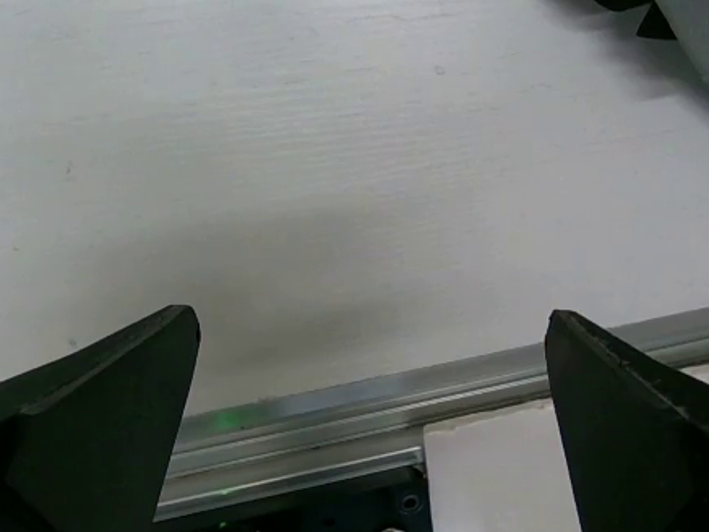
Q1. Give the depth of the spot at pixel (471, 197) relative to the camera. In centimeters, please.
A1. approximately 26.9 cm

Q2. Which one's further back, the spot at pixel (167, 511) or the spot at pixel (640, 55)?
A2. the spot at pixel (167, 511)

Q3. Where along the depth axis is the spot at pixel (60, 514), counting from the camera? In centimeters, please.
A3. approximately 9.4 cm

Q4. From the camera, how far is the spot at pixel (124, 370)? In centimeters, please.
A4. approximately 11.4 cm

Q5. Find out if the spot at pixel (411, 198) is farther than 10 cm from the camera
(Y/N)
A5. Y

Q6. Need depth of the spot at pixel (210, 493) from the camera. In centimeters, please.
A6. approximately 30.5 cm

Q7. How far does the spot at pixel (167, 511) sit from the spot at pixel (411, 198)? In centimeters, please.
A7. approximately 18.5 cm

